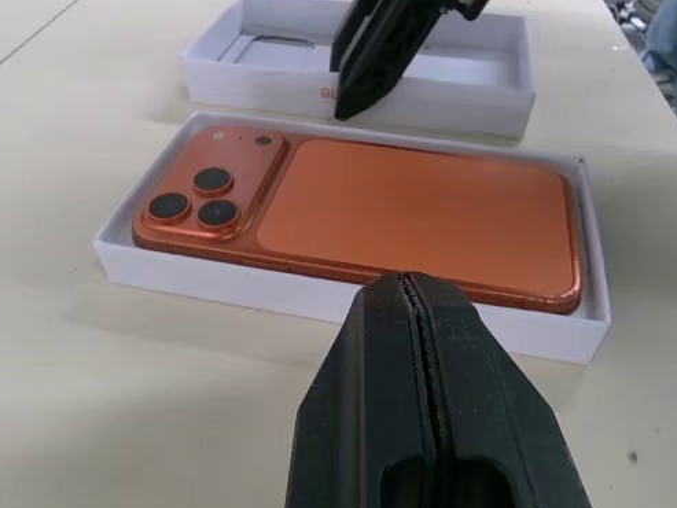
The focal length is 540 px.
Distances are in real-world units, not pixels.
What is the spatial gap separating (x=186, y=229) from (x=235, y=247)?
18 mm

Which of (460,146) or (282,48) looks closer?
(460,146)

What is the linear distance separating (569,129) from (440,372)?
0.240 metres

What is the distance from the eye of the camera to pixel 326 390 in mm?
68

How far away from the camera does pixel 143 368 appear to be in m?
0.164

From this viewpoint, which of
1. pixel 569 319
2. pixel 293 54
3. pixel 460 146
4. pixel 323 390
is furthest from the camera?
pixel 293 54

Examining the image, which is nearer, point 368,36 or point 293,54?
point 368,36

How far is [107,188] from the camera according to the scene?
0.229m

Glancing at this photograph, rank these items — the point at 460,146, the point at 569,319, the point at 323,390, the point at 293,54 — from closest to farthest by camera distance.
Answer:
1. the point at 323,390
2. the point at 569,319
3. the point at 460,146
4. the point at 293,54

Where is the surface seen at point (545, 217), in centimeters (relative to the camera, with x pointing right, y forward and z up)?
(7.2, 18.5, 1.3)

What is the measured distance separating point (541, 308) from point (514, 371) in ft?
0.326

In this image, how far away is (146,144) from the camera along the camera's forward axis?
0.252 meters

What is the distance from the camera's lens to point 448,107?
0.258 m

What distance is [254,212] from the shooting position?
18.4cm

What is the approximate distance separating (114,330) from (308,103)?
14.5cm

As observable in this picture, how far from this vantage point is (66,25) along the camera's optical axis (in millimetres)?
338

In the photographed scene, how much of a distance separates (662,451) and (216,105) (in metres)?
0.236

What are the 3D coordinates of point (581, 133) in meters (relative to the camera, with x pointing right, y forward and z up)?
(0.121, 0.265, 0.060)

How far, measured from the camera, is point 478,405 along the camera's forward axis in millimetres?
62

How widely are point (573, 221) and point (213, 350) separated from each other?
12.7 cm

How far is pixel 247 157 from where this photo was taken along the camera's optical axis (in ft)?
0.671

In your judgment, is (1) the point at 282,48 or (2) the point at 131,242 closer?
(2) the point at 131,242

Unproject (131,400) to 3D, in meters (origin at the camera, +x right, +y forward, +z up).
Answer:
(-0.059, 0.156, -0.042)
